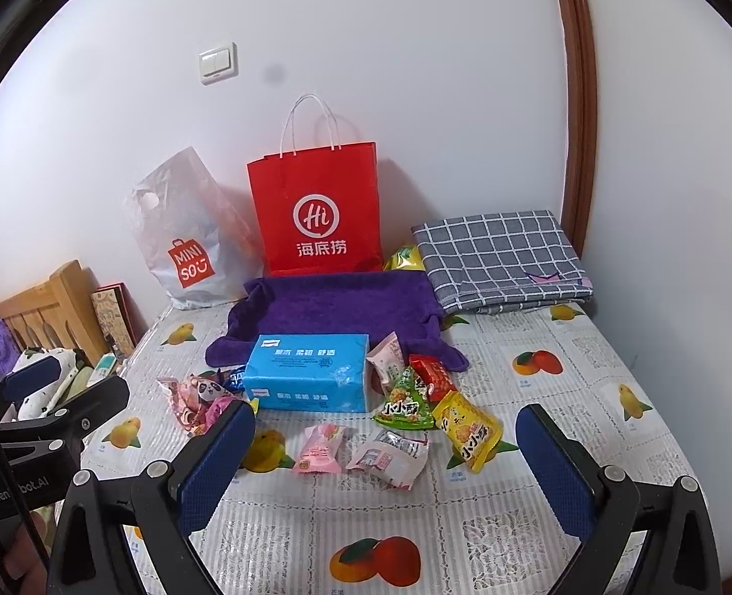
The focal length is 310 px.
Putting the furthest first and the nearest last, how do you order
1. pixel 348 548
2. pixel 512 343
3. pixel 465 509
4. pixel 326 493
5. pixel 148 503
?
pixel 512 343 > pixel 326 493 > pixel 465 509 > pixel 348 548 > pixel 148 503

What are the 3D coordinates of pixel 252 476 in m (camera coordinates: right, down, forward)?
(-0.131, 0.196, 0.290)

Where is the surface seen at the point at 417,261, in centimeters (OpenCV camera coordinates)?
(9.9, -7.0, 60.0)

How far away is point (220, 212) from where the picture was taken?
0.536m

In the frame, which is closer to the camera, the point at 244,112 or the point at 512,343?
the point at 512,343

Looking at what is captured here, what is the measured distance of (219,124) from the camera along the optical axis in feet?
1.783

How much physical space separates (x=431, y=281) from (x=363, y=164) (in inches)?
9.39

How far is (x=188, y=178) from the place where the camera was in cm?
46.4

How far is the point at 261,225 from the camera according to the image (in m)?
0.560

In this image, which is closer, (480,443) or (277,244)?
(480,443)

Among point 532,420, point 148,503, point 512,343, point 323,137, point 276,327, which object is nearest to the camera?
point 148,503

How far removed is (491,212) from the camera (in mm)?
645

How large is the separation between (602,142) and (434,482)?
733 mm

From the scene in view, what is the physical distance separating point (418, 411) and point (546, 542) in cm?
20.9

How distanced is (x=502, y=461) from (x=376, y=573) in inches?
6.97

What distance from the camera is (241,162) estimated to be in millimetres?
593

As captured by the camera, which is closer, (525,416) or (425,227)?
(525,416)

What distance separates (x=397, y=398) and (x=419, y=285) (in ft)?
0.882

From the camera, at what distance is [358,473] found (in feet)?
0.958

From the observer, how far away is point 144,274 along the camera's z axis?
74.2 cm

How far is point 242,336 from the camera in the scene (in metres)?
0.483

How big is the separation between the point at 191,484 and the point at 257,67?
0.696 meters

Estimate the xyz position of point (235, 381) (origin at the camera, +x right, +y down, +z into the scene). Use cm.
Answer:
(-18.7, 11.6, 40.6)
